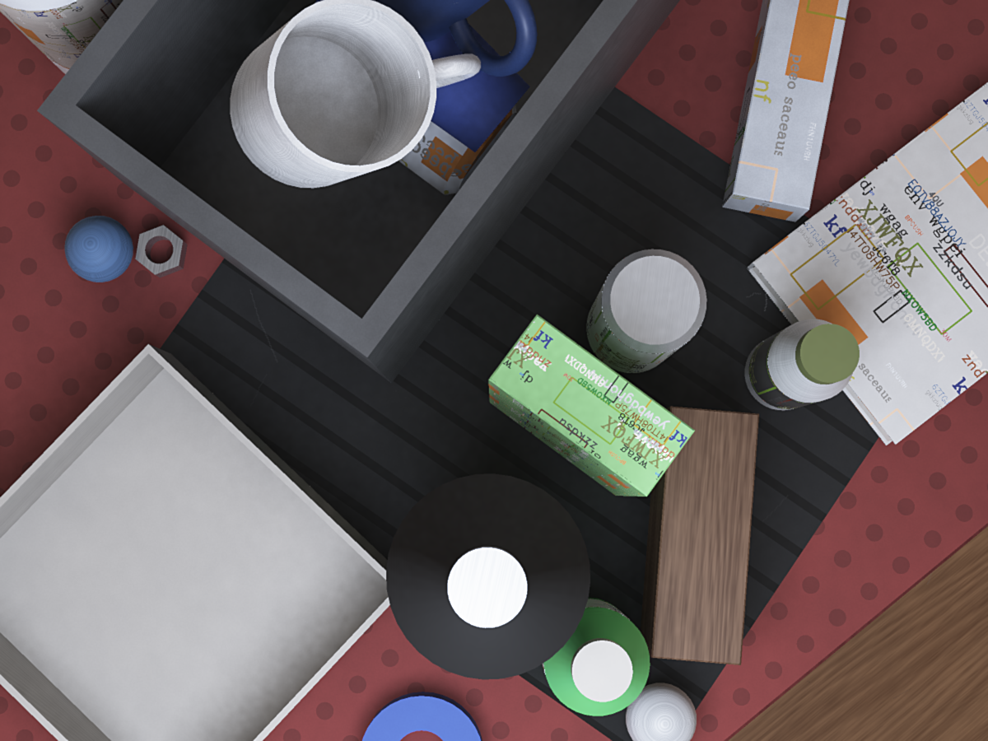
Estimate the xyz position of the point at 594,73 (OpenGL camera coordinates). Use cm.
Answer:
(5.2, 15.2, -77.8)

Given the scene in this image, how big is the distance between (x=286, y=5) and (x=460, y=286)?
0.20 meters

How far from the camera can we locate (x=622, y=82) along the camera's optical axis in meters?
0.91

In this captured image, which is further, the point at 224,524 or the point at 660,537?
the point at 224,524

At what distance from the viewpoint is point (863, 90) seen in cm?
90.7

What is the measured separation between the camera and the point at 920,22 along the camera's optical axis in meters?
0.91

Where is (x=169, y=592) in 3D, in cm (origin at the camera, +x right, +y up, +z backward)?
(-18.8, -12.9, -87.8)

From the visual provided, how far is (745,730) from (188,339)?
1086 mm

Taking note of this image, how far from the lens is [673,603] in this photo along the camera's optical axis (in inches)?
31.99

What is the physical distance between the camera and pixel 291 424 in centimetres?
88.9

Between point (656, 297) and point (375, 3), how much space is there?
20.1 cm

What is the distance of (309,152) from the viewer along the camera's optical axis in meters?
0.69

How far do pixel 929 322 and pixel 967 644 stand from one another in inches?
39.92

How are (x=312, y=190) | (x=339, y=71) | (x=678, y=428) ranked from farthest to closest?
(x=312, y=190)
(x=339, y=71)
(x=678, y=428)

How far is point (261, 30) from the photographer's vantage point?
2.941 feet

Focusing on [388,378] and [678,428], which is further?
[388,378]

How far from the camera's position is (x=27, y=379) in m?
0.89

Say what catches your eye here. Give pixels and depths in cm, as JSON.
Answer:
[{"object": "bottle", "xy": [600, 663], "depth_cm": 75.1}, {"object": "ball", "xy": [661, 715], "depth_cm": 83.7}]
